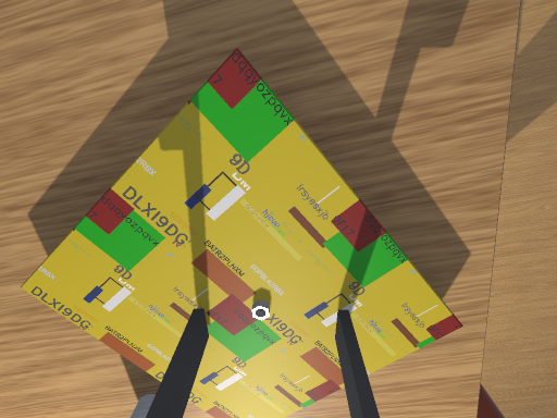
Could you work out the distance between the spot at pixel (81, 70) and the nut at pixel (260, 312)? Use a full sentence.
Measured point to point, the spot at pixel (81, 70) and the nut at pixel (260, 312) are 0.161 m apart.
Could you work out the distance between the spot at pixel (553, 167) and the box at pixel (236, 247)? Use a full sentence.
Measured point to point, the spot at pixel (553, 167) and the box at pixel (236, 247) are 1.080 m apart.
Could you work out the distance between the spot at pixel (168, 169) and the spot at pixel (410, 232)? Use a full sentence.
Measured point to point, the spot at pixel (168, 169) and the spot at pixel (410, 232) are 0.142 m apart.
